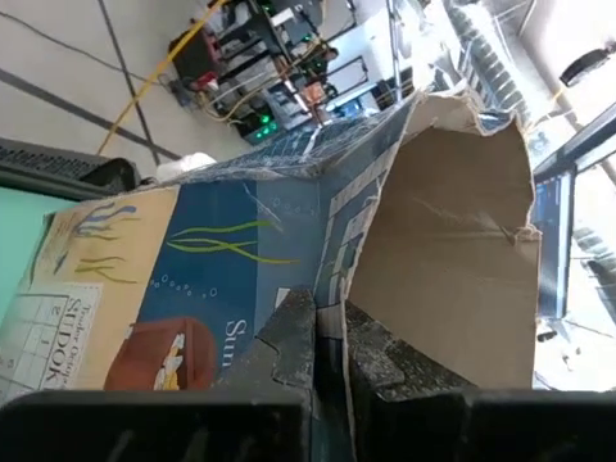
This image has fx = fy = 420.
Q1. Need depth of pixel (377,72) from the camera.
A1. 535.3 cm.

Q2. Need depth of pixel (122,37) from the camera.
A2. 305.8 cm.

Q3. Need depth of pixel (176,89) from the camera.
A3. 358.8 cm.

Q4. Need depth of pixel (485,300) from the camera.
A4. 16.3 cm.

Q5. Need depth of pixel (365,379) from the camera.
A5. 6.2 cm.

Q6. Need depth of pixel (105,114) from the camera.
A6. 237.5 cm.

